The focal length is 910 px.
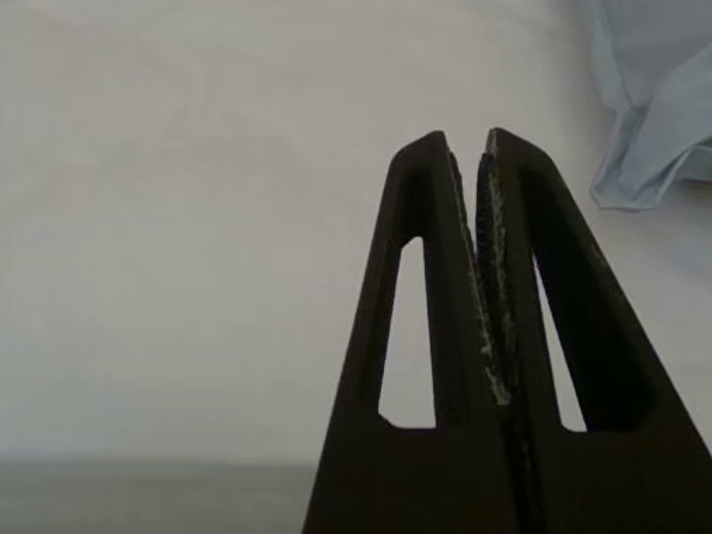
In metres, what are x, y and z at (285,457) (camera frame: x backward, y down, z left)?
(-0.408, 0.083, 0.030)

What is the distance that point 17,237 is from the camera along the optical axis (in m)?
0.462

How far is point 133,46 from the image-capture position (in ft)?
1.857

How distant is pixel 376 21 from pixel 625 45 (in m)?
0.193

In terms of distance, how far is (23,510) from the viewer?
0.429m

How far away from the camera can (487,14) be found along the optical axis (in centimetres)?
59.5

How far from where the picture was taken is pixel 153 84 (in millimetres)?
541

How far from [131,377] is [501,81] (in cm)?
27.9

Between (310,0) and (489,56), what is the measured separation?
0.430 feet

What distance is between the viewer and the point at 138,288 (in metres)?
0.444

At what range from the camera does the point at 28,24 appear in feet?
1.901

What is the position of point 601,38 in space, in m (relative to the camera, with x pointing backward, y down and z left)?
(-0.478, -0.124, -0.134)

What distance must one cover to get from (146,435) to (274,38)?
0.901 feet

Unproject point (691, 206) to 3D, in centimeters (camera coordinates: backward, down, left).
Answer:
(-47.4, -3.2, -18.0)

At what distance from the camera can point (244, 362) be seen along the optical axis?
423 millimetres

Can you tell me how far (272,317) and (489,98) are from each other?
199 millimetres

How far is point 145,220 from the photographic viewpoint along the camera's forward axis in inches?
18.58
